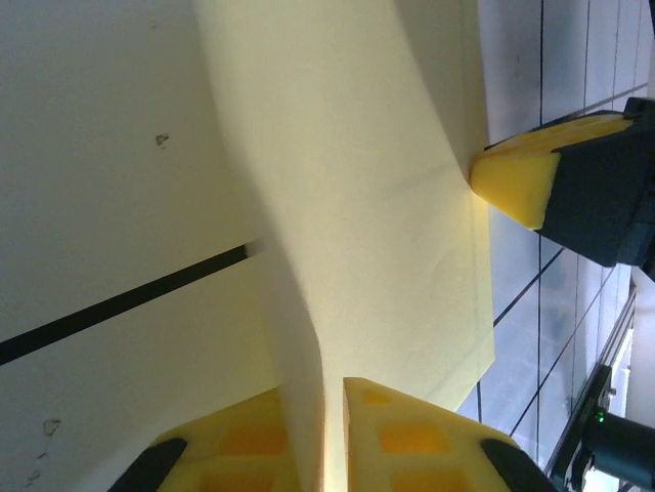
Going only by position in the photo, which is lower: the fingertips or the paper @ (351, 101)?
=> The fingertips.
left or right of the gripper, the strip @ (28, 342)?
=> Left.
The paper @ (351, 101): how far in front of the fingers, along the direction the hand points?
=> 7 cm.
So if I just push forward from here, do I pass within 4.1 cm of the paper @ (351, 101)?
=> Nope.
